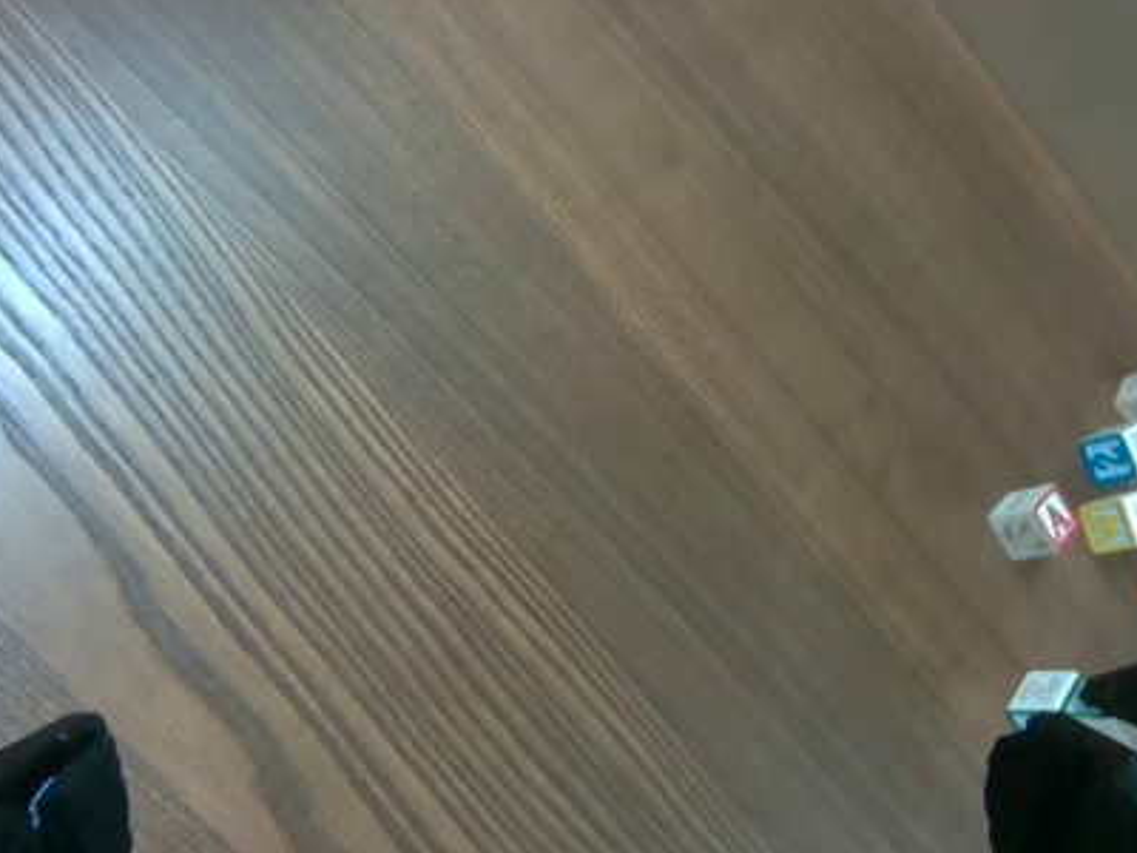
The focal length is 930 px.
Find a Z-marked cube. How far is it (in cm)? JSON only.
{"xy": [1030, 518], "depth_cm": 50.3}
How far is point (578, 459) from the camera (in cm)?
40.8
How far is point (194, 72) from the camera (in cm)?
37.2
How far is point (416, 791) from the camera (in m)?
0.342
